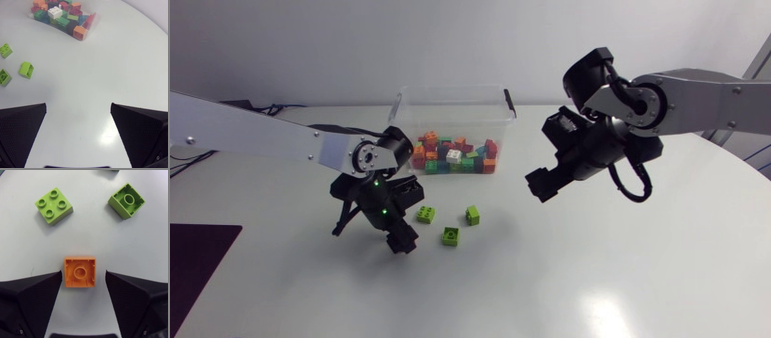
Input: From the camera's point of view, is the orange duplo brick near (80,271) more than 4.9 centimetres away?
Output: Yes
Input: Judging from the image, how far is the orange duplo brick near (80,271) from the spot at pixel (94,206)? Give it in cm.
Output: ~8.0 centimetres
Input: I need to know if the spot at pixel (102,212) is closer than 8.5 centimetres to the camera.
Output: No
Input: camera to the spot at pixel (103,258) distance pls
Give it in cm.
Output: ~12.9 centimetres
Input: I need the actual distance from the spot at pixel (30,195) to the spot at pixel (102,212), not the on-screen one. Give it in cm.
Output: ~10.1 centimetres
Input: How far is the spot at pixel (68,215) from where the picture was taken? Give it in cm.
Output: ~12.1 centimetres
Input: From the spot at pixel (44,289), how far is the spot at pixel (68,215)? Give it in cm.
Output: ~8.8 centimetres
